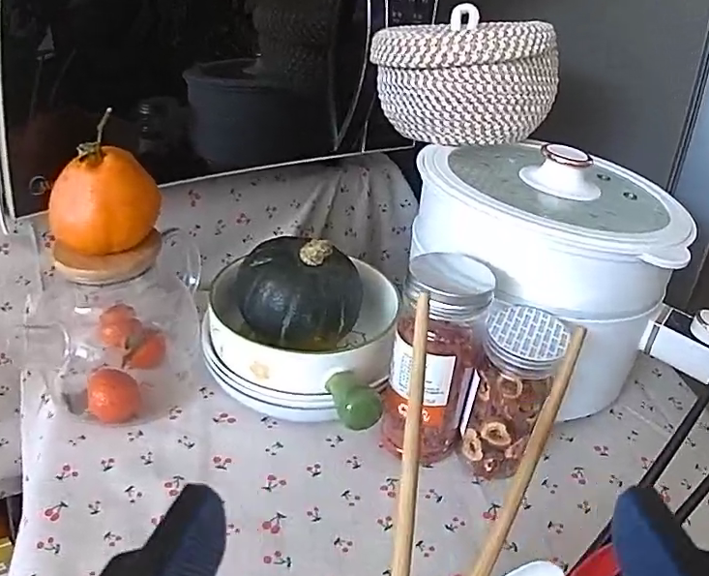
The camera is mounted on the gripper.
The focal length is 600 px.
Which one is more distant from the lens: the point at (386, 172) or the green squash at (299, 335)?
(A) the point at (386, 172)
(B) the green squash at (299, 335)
A
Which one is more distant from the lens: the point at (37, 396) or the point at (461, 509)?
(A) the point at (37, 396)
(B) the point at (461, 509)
A
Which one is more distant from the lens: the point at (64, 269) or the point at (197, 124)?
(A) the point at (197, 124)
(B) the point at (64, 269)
A
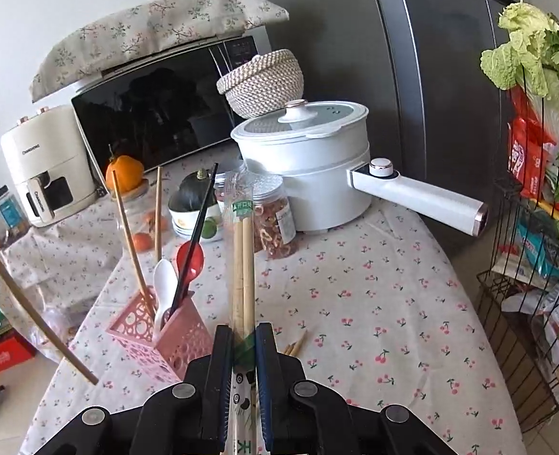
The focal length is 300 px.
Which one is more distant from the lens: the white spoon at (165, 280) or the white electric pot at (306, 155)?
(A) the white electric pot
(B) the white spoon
A
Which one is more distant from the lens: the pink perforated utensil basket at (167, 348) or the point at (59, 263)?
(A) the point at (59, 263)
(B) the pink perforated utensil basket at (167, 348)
A
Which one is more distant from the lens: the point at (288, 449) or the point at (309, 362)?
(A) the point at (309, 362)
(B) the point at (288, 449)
A
